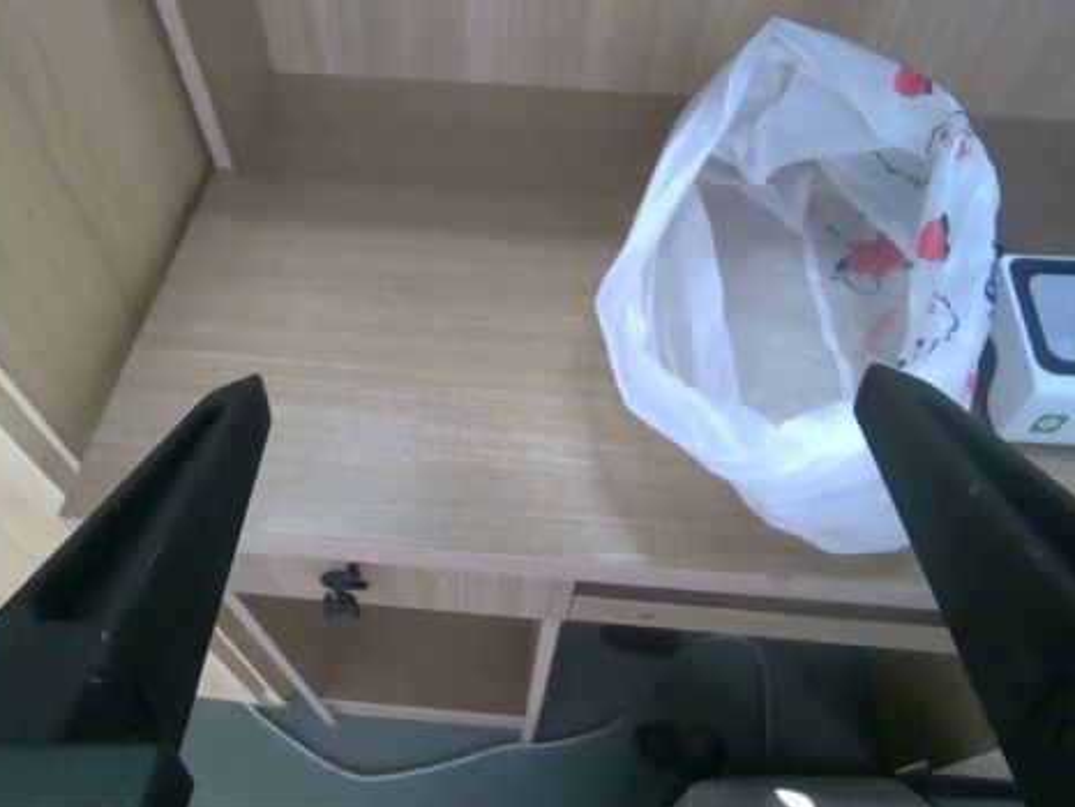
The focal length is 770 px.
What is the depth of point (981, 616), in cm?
9.5
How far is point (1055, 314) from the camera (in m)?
0.481
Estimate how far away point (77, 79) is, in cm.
46.7
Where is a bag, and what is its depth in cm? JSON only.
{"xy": [799, 273], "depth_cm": 57.1}
